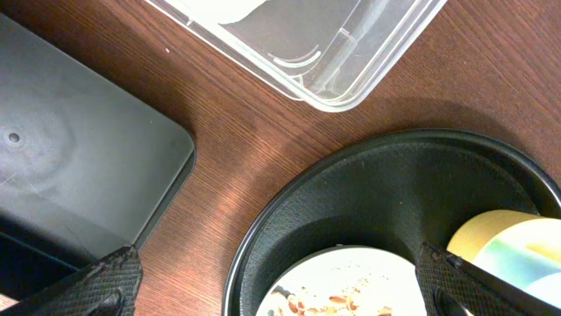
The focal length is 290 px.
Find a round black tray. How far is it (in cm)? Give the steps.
Pixel: (390, 194)
Endpoints: (238, 251), (529, 158)
Span in pixels = √((529 − 238)² + (251 − 158)²) = 305 px
Real span ≈ 28.0 cm
Depth = focal length × real span ÷ span in pixels = 290 × 28.0 ÷ 305 = 26.6 cm
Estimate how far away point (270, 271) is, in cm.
27.8
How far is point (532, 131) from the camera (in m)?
0.275
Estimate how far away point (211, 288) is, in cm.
28.1
